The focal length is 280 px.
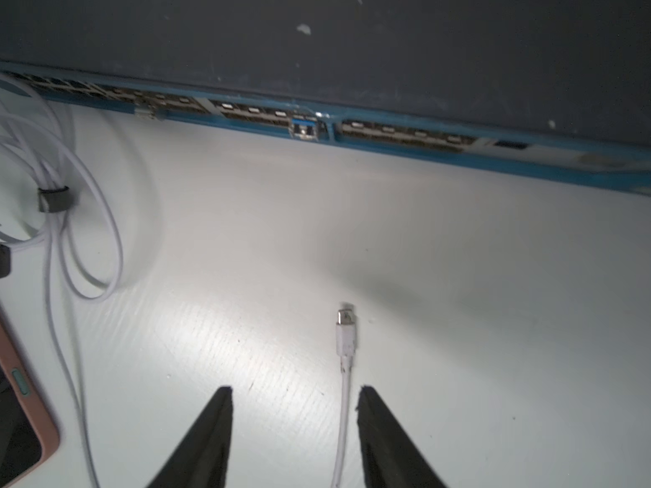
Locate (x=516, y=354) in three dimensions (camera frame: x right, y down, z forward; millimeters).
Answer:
(96, 53, 156)

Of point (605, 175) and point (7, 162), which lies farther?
point (7, 162)

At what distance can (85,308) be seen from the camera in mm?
178

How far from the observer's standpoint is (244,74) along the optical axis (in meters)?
0.12

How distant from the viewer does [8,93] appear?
0.582ft

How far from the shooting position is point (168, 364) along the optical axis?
0.567ft

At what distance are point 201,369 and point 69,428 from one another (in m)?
0.11

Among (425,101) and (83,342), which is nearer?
(425,101)

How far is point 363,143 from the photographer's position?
0.505ft

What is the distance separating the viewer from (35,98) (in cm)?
15.9

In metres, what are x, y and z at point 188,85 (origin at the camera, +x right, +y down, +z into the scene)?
(-0.064, -0.068, 0.123)

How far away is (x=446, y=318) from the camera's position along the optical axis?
0.16m

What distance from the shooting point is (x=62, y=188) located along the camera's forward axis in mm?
168

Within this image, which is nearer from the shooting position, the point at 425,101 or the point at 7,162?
the point at 425,101

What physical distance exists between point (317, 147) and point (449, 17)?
7.7 cm

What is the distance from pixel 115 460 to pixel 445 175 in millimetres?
269

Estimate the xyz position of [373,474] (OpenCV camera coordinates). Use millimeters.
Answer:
(13, 62, 84)

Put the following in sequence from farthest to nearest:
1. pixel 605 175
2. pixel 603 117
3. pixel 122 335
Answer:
pixel 122 335, pixel 605 175, pixel 603 117

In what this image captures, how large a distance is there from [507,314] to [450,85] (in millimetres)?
110

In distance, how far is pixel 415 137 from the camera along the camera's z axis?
13.6 centimetres

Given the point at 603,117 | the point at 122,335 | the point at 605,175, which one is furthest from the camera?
the point at 122,335

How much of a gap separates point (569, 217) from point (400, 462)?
0.478ft

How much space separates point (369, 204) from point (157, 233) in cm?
13.4
